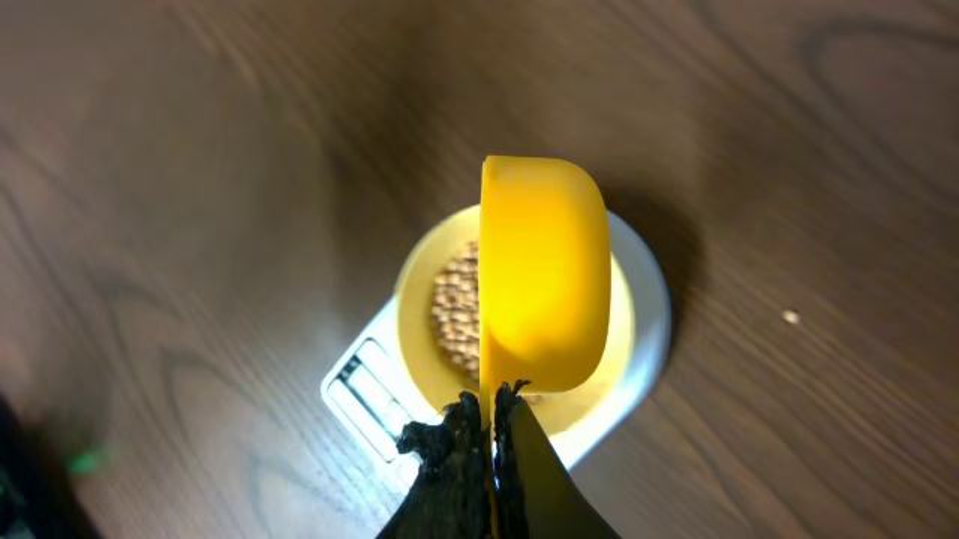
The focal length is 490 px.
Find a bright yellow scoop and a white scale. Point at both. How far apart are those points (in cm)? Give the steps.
Bright yellow scoop: at (544, 232), depth ≈ 11.3 cm
White scale: at (375, 399), depth ≈ 32.4 cm
Offset in the image plane ≈ 12.7 cm
Depth offset = 32.4 − 11.3 = 21.1 cm
Total distance = √(offset in the image plane² + depth offset²) = √(12.7² + 21.1²) = 24.6 cm
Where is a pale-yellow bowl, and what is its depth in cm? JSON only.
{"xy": [441, 382], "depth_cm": 26.1}
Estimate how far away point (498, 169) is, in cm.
12.4
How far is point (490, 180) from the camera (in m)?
0.120
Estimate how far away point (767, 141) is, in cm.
28.8
